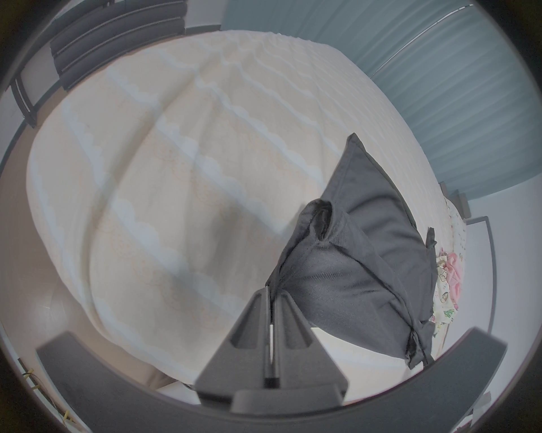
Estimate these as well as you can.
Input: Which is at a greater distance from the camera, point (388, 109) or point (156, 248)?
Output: Point (388, 109)
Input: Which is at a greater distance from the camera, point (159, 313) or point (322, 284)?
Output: Point (322, 284)
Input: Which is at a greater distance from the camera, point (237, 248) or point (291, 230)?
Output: Point (291, 230)
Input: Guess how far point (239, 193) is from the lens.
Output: Approx. 127 millimetres
